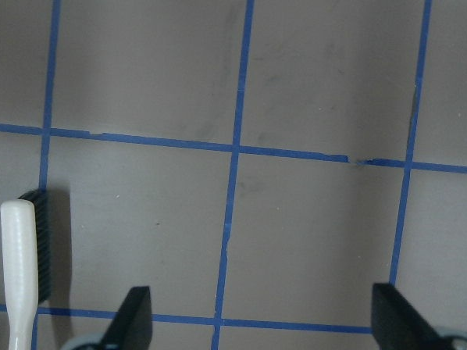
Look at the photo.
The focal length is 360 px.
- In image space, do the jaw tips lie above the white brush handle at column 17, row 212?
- no
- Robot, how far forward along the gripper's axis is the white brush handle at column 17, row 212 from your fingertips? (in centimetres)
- 25.3 cm
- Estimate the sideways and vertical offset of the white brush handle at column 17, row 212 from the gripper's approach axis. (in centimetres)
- 26.1 cm to the left and 2.3 cm down
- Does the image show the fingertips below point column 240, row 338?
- no
